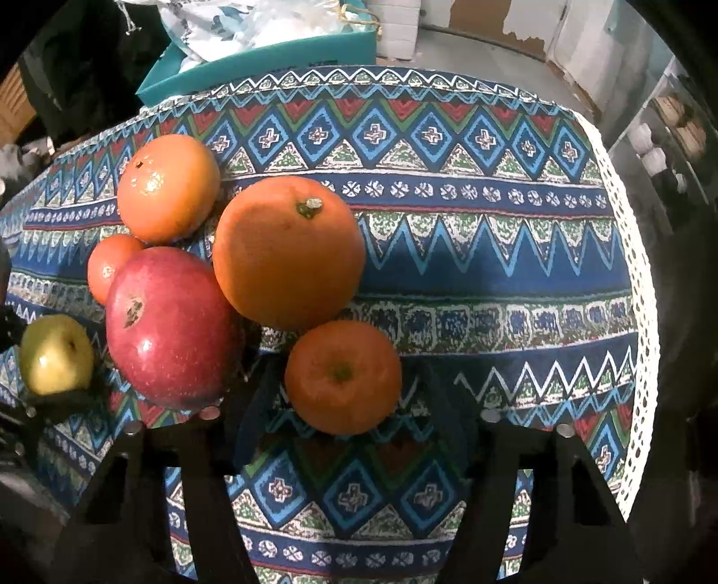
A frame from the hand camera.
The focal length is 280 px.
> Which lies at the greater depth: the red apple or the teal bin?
The teal bin.
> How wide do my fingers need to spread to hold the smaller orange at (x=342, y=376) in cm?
4.2 cm.
